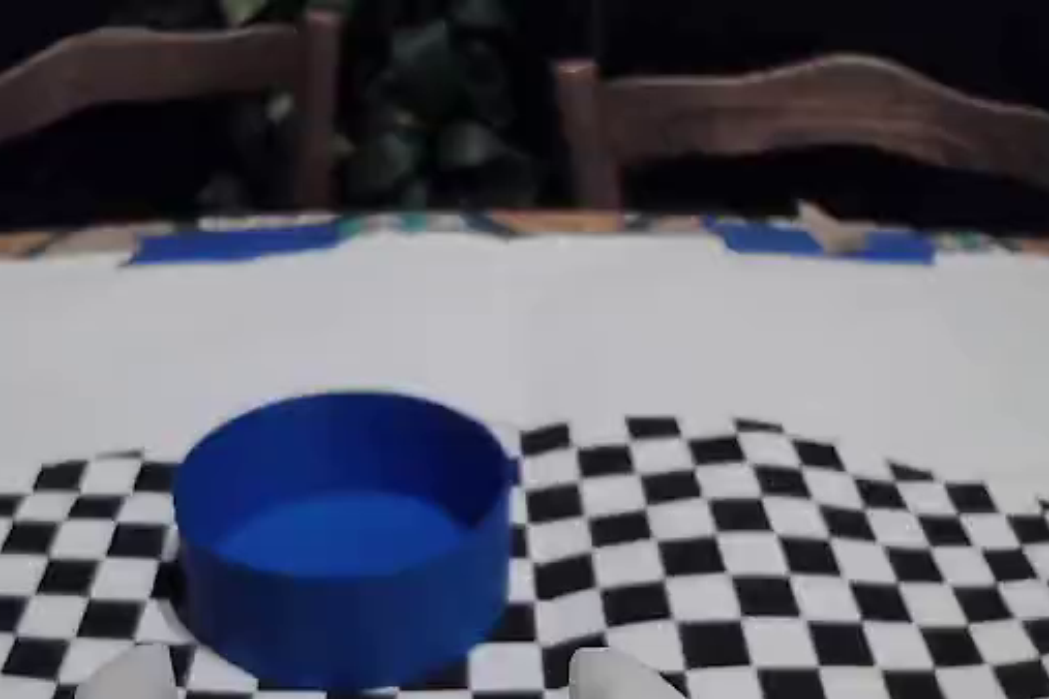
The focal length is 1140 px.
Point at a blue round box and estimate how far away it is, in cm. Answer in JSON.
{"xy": [344, 515], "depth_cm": 38.1}
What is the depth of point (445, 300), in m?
0.519
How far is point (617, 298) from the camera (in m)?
0.519
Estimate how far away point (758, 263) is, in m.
0.558
